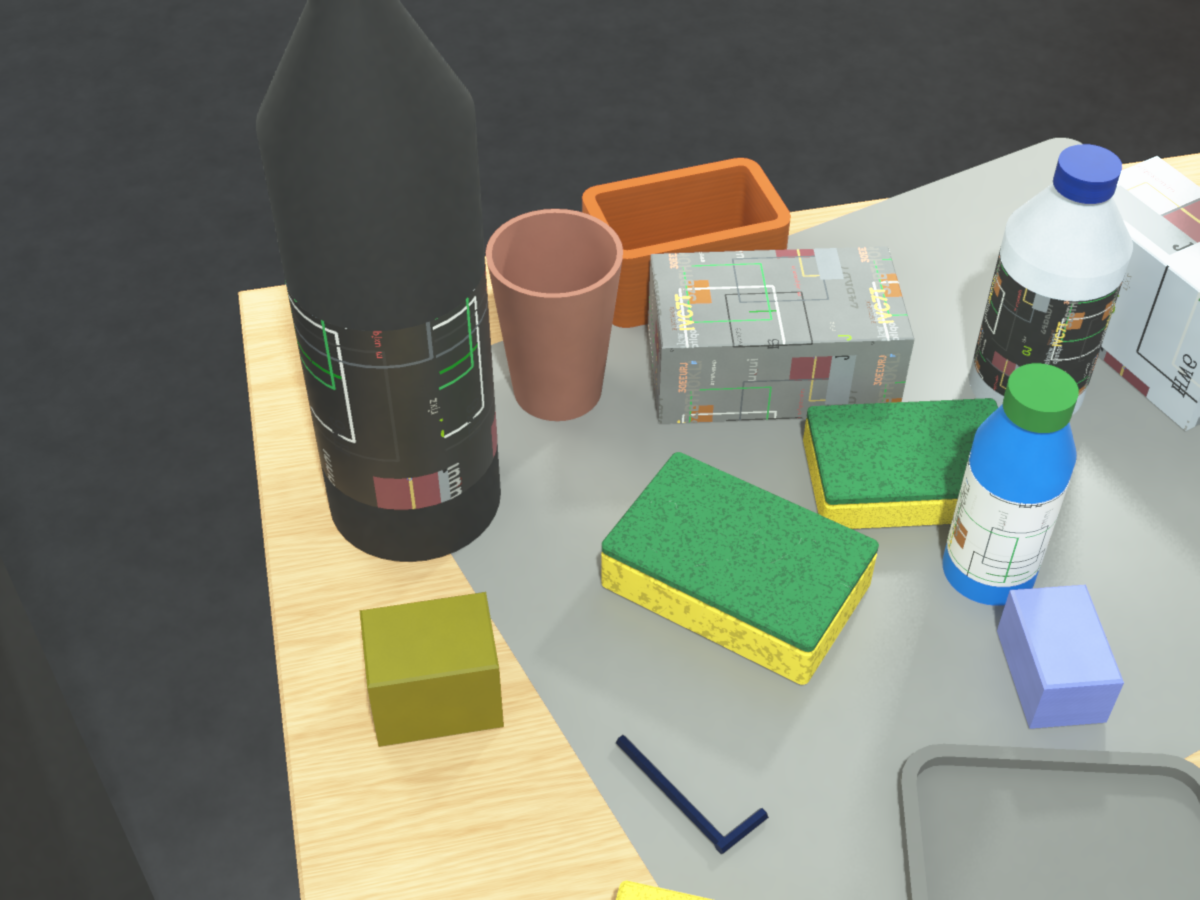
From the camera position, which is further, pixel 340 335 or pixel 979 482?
pixel 979 482

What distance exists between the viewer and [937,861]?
649mm

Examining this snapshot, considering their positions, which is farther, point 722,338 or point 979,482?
point 722,338

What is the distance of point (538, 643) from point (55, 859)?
0.498 metres

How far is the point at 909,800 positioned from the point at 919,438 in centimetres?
20.1

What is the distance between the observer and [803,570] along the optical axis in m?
0.717

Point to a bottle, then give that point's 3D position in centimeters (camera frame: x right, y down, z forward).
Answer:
[1013, 487], at (18.3, 1.7, 68.4)

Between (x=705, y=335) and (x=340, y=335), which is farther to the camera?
(x=705, y=335)

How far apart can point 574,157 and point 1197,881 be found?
5.942 ft

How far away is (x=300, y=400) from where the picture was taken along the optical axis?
0.838 m

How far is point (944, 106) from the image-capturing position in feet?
7.914

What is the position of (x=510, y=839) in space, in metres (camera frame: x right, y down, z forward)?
(-0.038, 0.167, 0.659)

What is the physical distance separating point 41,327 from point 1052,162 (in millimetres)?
1494

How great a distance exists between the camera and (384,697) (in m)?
0.662

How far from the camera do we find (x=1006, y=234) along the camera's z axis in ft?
2.536

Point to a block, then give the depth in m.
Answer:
[1059, 656], 0.683 m

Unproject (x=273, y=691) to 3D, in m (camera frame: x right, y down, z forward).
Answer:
(-0.353, 0.261, 1.668)

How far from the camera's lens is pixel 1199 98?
2.429 metres

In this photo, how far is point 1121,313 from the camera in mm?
832
